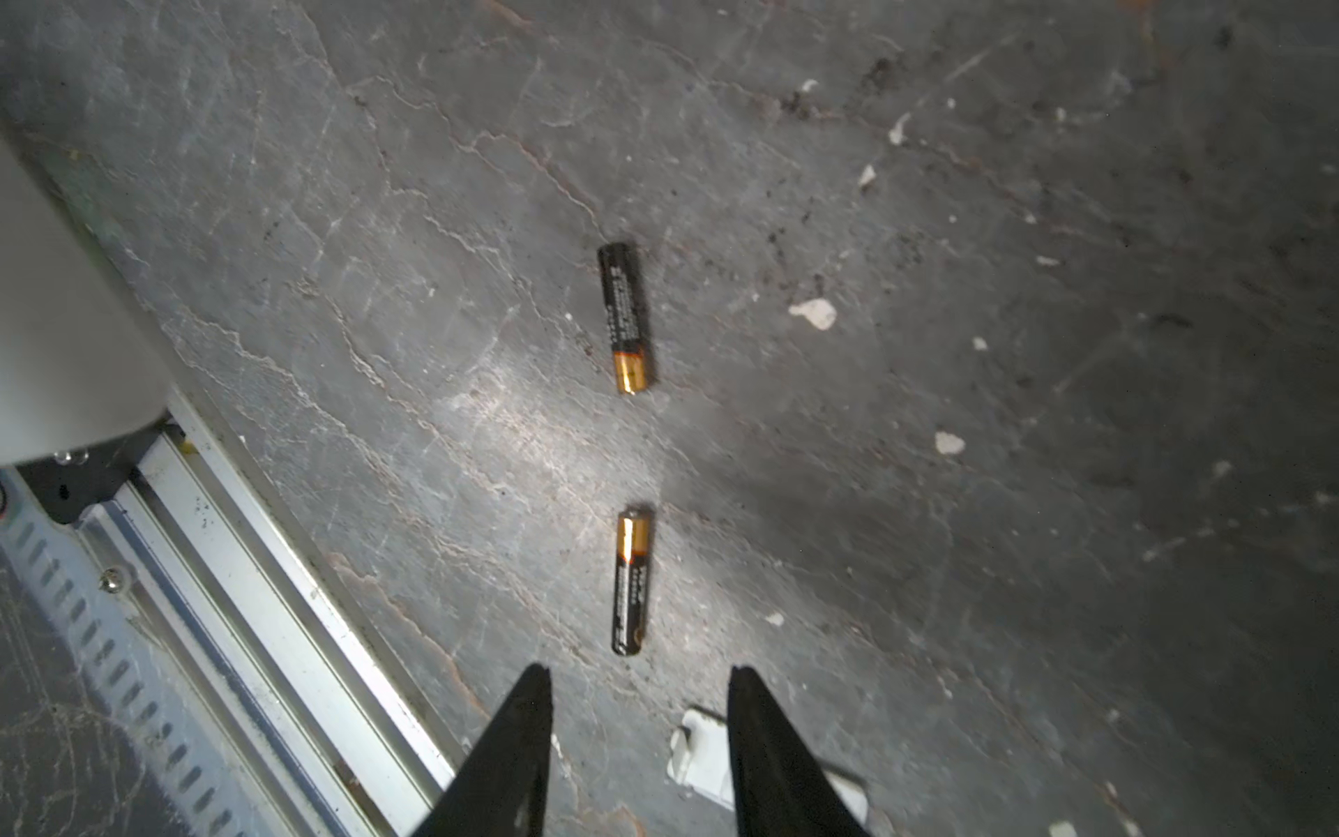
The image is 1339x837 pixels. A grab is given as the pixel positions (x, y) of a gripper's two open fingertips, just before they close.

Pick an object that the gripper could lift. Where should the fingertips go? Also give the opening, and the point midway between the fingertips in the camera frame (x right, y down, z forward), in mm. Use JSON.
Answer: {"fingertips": [[589, 571], [681, 585]], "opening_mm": 32, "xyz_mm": [-2, 50, 157]}

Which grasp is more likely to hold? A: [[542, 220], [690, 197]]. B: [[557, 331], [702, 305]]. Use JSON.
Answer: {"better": "B", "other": "misses"}

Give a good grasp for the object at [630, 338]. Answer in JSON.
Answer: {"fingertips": [[581, 330], [675, 310]]}

